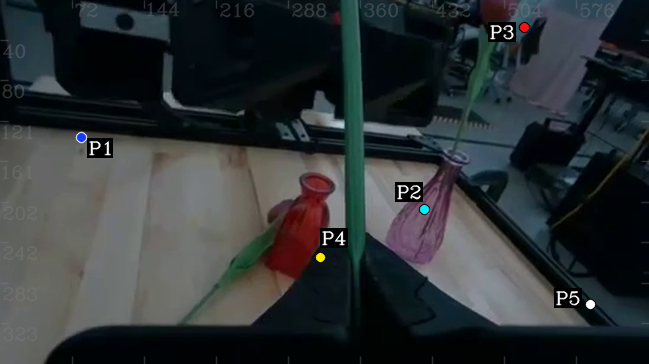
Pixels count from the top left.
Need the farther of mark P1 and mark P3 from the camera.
mark P3
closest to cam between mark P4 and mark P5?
mark P4
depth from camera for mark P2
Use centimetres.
47.5
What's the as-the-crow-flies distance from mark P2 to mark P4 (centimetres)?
41.0
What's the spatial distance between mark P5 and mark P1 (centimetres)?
71.1
